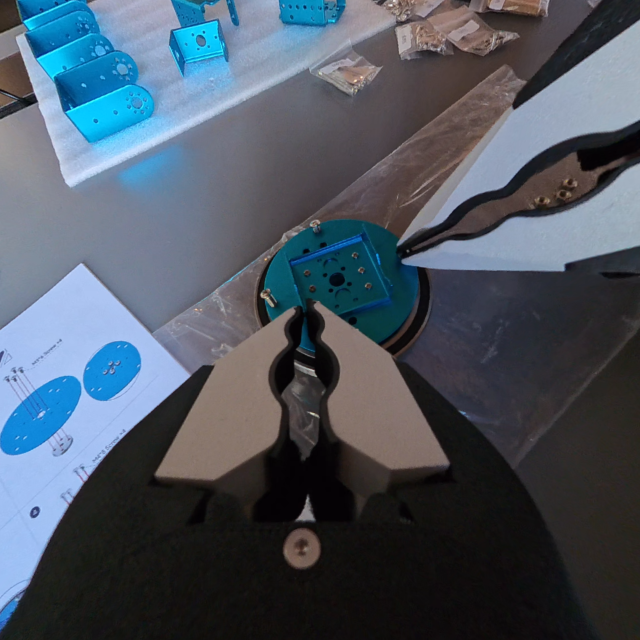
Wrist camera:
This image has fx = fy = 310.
Which is the more distant of the spot at pixel (388, 462) and the spot at pixel (271, 71)?
=> the spot at pixel (271, 71)
Which is the more distant of the spot at pixel (507, 505) and the spot at pixel (571, 443)?
=> the spot at pixel (571, 443)
Which is the more distant of the spot at pixel (372, 377) and the spot at pixel (625, 289)?
=> the spot at pixel (625, 289)
What is the distance between the spot at pixel (625, 289) and the spot at pixel (571, 443), measured point to point? Answer in inches.
=> 3.5 in
How far apart are the spot at pixel (271, 71) and the spot at pixel (388, 462) in real space, point to point? Answer in inches.
=> 12.8 in
Depth reading at the spot at pixel (134, 8)? Answer in inches.
=> 13.6 in
